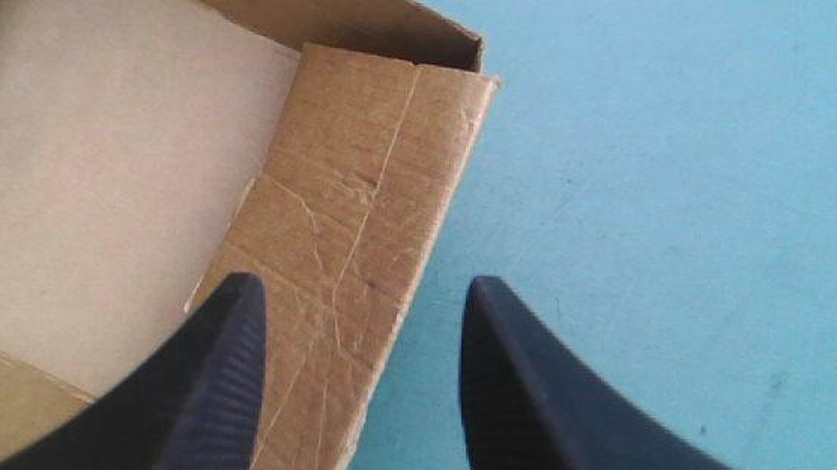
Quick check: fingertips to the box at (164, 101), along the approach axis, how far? 206 millimeters.
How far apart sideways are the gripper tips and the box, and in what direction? Left: 85 millimeters.
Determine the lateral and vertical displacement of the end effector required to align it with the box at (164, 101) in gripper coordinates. Left: 85 millimeters, down: 29 millimeters.
